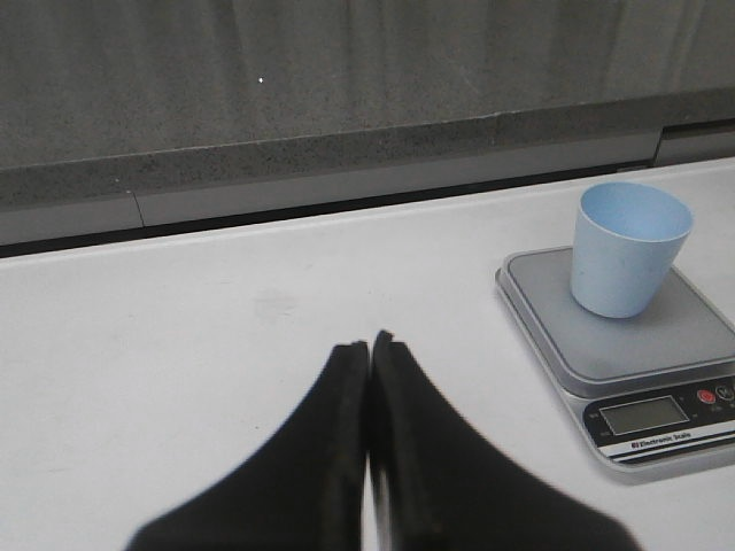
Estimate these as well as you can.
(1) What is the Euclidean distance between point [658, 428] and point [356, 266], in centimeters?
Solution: Estimated: 28 cm.
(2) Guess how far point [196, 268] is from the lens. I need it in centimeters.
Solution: It's about 54 cm away.
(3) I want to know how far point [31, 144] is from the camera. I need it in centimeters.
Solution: 54 cm.
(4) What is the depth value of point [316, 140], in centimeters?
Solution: Maybe 56 cm.
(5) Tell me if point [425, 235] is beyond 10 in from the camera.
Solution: yes
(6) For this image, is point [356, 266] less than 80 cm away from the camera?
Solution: yes
